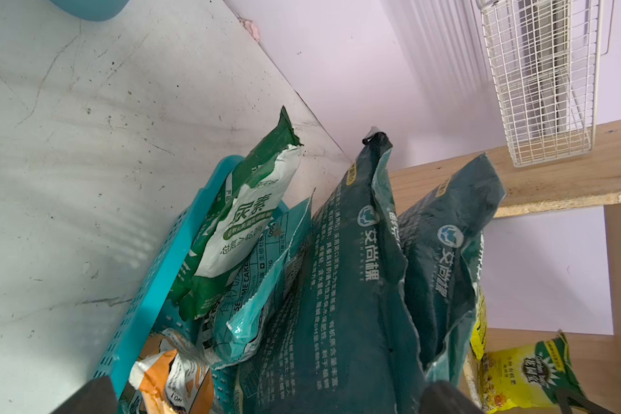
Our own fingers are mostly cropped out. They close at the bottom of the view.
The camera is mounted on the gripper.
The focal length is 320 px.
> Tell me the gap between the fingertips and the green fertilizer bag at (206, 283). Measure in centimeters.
19.4
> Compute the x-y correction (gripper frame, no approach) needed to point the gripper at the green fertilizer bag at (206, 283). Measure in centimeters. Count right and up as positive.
(-5.8, -8.7)
